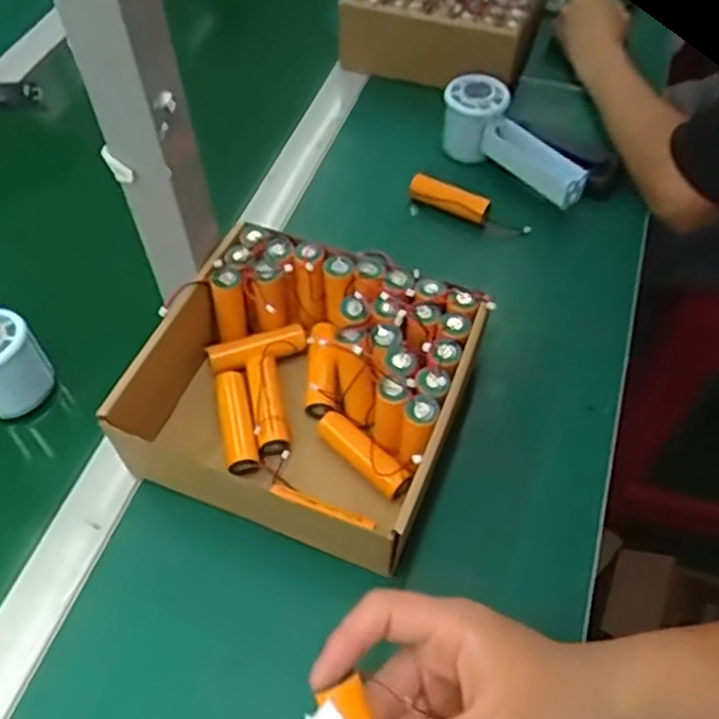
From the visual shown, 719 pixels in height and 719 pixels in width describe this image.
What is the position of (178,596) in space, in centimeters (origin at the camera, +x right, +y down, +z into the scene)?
(-11.8, 15.4, 47.0)

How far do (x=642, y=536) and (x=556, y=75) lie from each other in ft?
2.374

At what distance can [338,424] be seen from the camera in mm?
484

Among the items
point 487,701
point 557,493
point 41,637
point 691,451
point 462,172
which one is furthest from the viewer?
point 691,451

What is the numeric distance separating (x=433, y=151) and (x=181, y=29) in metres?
0.755

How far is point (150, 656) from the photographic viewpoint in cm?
46.5

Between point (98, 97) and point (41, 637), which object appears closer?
point (98, 97)

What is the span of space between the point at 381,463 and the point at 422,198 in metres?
0.266

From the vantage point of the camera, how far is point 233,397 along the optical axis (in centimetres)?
50.5

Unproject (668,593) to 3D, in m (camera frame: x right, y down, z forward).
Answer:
(0.430, 0.325, 1.004)

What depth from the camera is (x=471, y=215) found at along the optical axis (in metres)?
0.615

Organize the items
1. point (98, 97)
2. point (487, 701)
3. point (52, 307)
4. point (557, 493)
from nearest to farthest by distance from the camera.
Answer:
point (487, 701) → point (98, 97) → point (557, 493) → point (52, 307)

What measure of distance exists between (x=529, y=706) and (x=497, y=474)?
10.57 inches

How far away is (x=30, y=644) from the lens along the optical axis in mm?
441

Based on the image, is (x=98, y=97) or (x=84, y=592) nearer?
(x=98, y=97)

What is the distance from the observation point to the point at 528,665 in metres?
0.352

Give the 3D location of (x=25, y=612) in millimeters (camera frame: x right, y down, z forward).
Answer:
(-206, 157, 447)

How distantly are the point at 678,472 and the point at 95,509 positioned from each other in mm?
1194

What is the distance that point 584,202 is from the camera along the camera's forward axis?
64.0cm

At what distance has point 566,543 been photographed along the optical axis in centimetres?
61.2

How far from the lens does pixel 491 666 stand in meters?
0.342

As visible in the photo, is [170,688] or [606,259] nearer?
[170,688]

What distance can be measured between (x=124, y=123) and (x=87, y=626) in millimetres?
310
